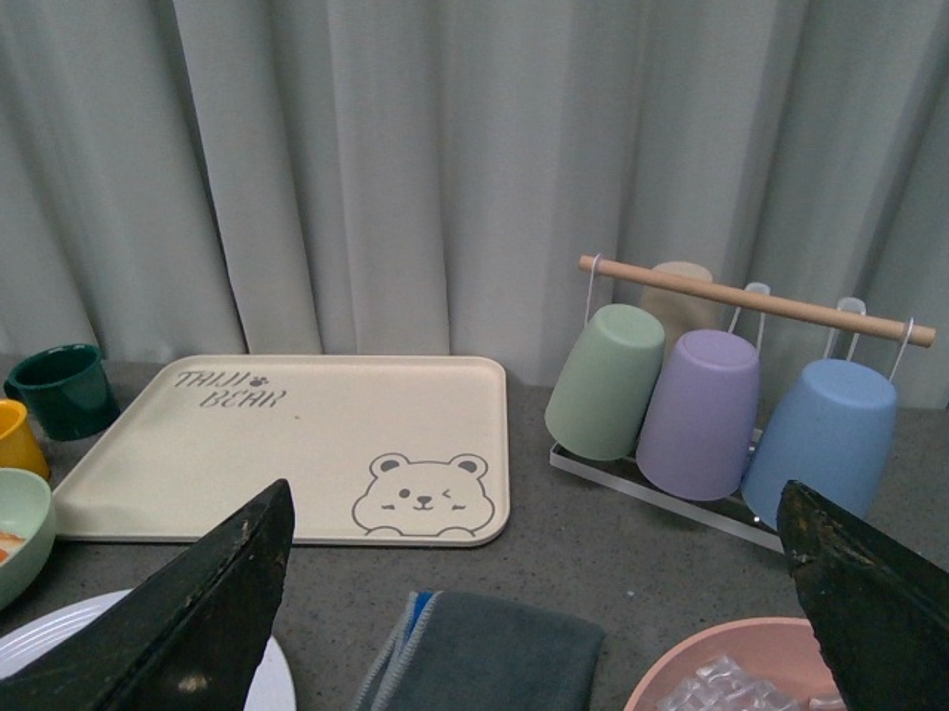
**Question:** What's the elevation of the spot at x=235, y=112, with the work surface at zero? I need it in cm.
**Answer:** 28 cm

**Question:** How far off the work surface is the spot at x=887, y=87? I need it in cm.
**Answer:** 30 cm

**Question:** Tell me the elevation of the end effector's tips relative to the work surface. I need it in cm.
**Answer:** 28 cm

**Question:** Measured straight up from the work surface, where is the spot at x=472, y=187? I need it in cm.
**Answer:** 21 cm

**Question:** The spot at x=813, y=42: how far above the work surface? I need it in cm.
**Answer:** 33 cm

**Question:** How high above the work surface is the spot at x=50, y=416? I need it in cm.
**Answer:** 3 cm

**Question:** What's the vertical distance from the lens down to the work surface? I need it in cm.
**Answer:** 35 cm

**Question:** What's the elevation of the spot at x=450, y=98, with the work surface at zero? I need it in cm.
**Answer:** 29 cm

